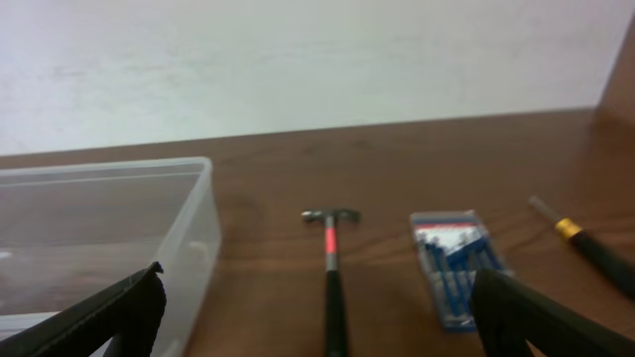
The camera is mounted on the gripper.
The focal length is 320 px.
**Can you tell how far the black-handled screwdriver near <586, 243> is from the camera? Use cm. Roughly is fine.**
It's about 31 cm away.

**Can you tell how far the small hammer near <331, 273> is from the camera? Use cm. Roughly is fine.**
It's about 31 cm away.

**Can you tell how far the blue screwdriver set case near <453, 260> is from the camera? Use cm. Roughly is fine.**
It's about 31 cm away.

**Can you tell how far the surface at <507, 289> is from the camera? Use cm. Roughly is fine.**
It's about 8 cm away.

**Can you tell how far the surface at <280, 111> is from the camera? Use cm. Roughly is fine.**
It's about 58 cm away.

